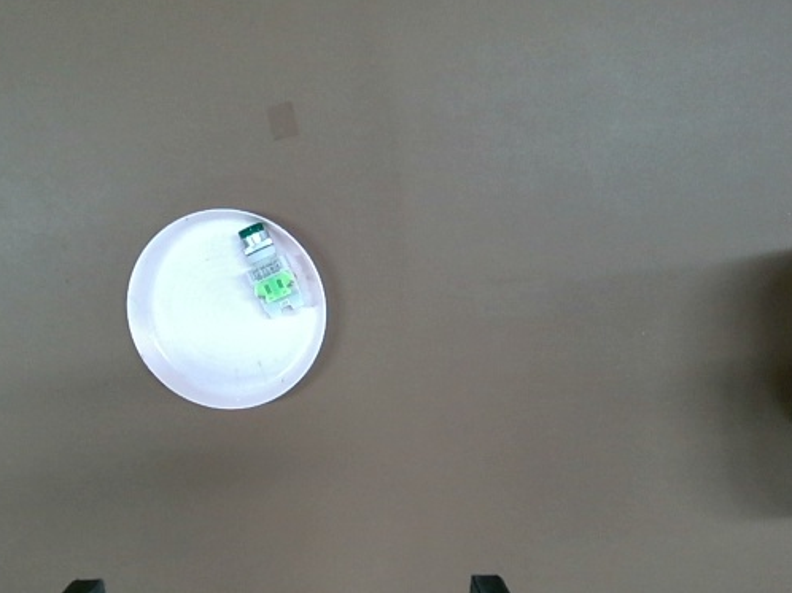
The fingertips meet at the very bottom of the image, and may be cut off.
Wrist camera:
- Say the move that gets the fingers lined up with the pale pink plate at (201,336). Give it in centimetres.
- 11.4 centimeters to the left and 4.6 centimeters up, roughly.
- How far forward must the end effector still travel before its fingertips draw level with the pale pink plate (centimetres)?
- The pale pink plate is 42.9 centimeters ahead.
